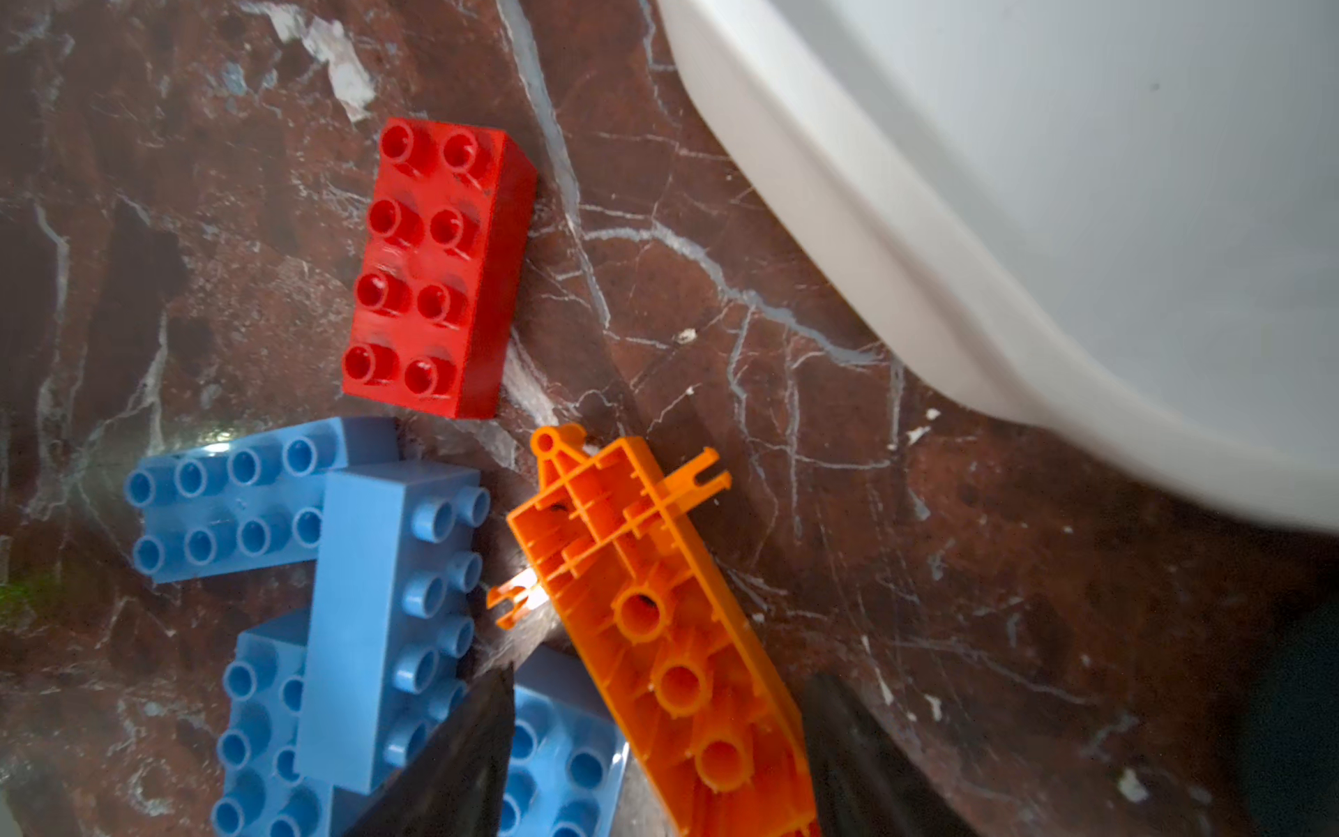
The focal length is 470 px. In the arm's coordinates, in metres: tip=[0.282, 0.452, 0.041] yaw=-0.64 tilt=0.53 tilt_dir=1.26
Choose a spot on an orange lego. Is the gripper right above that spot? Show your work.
Orange lego: pixel (699, 702)
Going straight down, the gripper lands at: (652, 675)
Error right in the image ~ 0.010 m
Error up in the image ~ -0.005 m
Image right, in the arm's axes = (cos(yaw), sin(yaw)) = (cos(-0.64), sin(-0.64)) = (0.802, -0.597)
Image up, in the arm's axes = (-sin(yaw), cos(yaw)) = (0.597, 0.802)
Move = error right * image right + error up * image up = 0.010 * (0.802, -0.597) + (-0.005) * (0.597, 0.802) = (0.005, -0.010) m
Goal = tip + move = (0.282, 0.452) + (0.005, -0.010) = (0.287, 0.442) m
Length of the move = sqrt(0.005**2 + (-0.010)**2) = 0.011 m
Lined up (within 0.02 m)? 0.011 < 0.02, so yes
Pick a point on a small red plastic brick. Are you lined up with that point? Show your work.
Small red plastic brick: pixel (453, 199)
Going straight down, the gripper lands at: (652, 675)
Error right in the image ~ -0.048 m
Error up in the image ~ 0.100 m
Image right, in the arm's axes = (cos(yaw), sin(yaw)) = (cos(-0.64), sin(-0.64)) = (0.802, -0.597)
Image up, in the arm's axes = (-sin(yaw), cos(yaw)) = (0.597, 0.802)
Move = error right * image right + error up * image up = -0.048 * (0.802, -0.597) + 0.100 * (0.597, 0.802) = (0.021, 0.109) m
Goal = tip + move = (0.282, 0.452) + (0.021, 0.109) = (0.303, 0.561) m
Length of the move = sqrt(0.021**2 + 0.109**2) = 0.111 m
Lined up (within 0.02 m)? 0.111 >= 0.02, so no
